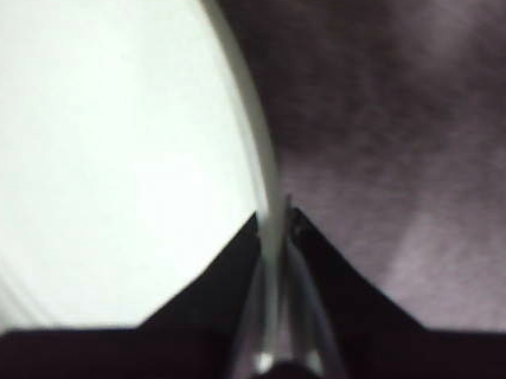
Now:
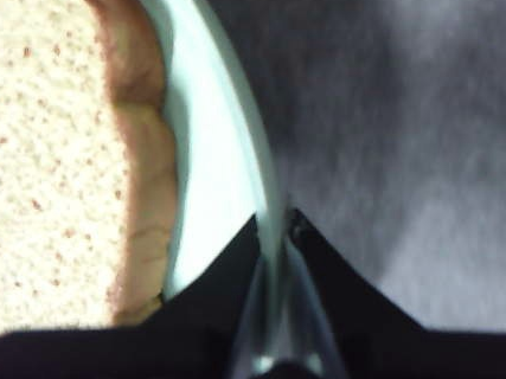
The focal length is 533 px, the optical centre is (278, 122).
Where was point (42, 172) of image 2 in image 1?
out of view
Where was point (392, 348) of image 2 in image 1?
on the gripper
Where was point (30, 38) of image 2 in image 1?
out of view
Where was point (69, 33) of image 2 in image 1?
out of view
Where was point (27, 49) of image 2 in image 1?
out of view
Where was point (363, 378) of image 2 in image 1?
on the gripper
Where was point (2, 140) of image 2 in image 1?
out of view
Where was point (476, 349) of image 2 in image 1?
on the gripper
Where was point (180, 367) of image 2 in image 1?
on the gripper
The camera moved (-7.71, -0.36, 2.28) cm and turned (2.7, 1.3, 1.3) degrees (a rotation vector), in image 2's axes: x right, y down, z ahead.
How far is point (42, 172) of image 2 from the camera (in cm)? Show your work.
Same point in image 1: out of view, so can't triangulate
Estimated depth ≈ 14.9 cm
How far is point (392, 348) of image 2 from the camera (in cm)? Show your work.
Same point in image 1: it moves with the camera, so can't triangulate
Estimated depth ≈ 5.7 cm
